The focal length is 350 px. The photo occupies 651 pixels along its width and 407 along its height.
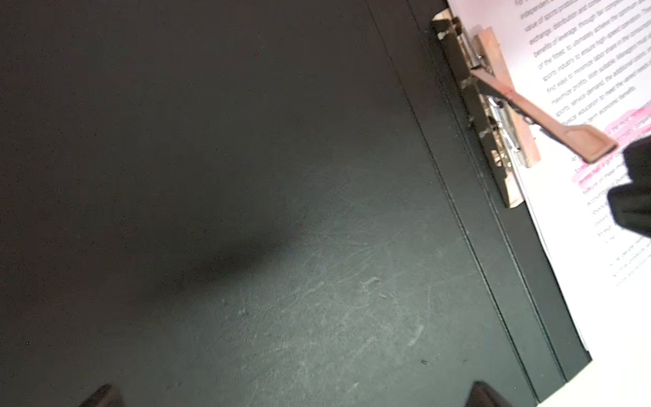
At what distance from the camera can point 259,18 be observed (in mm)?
148

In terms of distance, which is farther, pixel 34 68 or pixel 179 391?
pixel 179 391

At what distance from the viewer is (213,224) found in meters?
0.145

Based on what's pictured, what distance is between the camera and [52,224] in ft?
0.408

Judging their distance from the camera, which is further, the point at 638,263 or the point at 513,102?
the point at 638,263

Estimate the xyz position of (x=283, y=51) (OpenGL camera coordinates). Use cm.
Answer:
(-1.9, 6.2, -15.2)

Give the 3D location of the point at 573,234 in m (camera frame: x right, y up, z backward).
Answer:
(0.138, -0.017, -0.213)

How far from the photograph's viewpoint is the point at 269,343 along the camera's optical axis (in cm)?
15.6

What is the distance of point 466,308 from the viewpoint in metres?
0.191

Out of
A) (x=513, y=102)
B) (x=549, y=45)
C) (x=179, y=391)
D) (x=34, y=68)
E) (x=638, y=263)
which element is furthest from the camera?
(x=638, y=263)

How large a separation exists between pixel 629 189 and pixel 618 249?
0.401 feet

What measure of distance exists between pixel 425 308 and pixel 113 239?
0.150 meters

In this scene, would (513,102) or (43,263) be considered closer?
(43,263)

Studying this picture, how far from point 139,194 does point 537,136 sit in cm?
20.2

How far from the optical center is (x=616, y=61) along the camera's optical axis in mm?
217

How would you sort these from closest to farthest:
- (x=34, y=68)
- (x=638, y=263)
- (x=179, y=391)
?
(x=34, y=68), (x=179, y=391), (x=638, y=263)

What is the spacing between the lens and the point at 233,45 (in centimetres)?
14.5

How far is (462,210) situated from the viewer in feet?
0.614

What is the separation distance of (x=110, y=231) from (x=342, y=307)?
0.352 feet

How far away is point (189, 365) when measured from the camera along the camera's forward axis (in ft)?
0.473

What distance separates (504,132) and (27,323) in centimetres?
23.3

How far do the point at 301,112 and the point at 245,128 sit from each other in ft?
0.086

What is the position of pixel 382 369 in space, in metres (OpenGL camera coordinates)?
(0.027, -0.078, -0.176)
